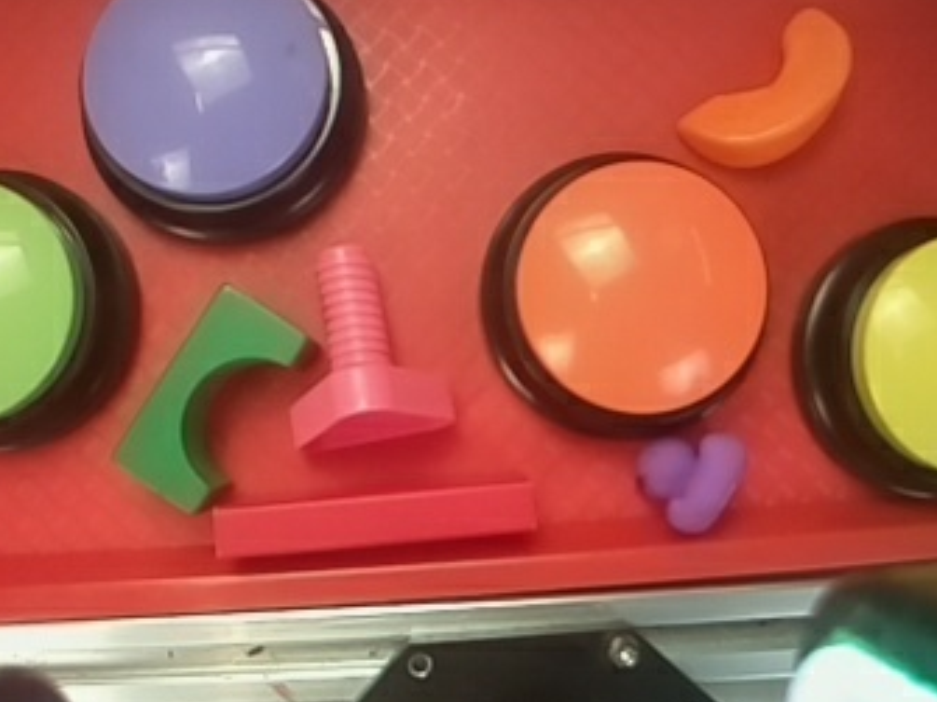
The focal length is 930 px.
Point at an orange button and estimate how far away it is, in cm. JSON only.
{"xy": [641, 269], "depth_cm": 25.9}
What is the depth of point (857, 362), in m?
0.26
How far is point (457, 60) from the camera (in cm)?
29.4
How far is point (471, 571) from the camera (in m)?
0.28
